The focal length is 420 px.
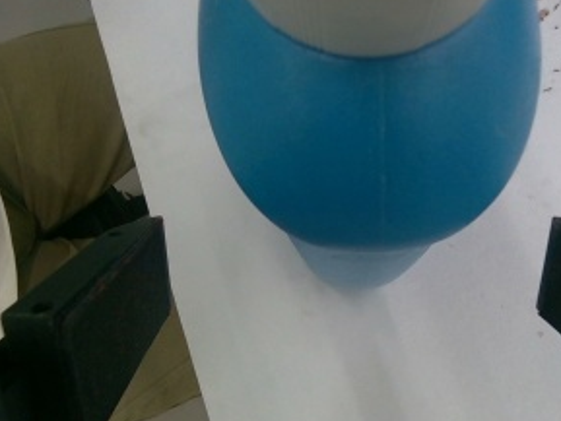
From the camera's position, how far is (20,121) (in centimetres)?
38.2

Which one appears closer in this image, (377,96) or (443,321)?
(377,96)

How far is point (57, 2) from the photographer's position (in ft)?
3.450

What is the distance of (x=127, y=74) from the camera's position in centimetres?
25.8

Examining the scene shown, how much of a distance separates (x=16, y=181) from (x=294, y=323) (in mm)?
305

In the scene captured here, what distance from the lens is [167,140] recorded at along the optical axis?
24.6 centimetres

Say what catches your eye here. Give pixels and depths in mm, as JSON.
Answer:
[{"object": "blue bottle", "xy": [369, 144], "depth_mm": 52}]

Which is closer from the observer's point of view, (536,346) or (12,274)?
(536,346)

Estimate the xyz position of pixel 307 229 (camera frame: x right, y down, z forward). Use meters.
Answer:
(0.004, 0.003, 0.062)

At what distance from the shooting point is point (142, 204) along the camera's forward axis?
0.569 meters

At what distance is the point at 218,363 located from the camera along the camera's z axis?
216 mm

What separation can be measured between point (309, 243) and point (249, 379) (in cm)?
16.7

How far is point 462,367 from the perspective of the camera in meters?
0.196

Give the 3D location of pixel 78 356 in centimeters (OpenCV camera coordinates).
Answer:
(-2.9, 2.1, 6.4)

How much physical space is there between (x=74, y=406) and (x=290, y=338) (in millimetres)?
157

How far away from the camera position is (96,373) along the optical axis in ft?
0.225

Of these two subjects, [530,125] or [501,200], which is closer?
[530,125]

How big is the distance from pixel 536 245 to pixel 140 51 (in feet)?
0.812
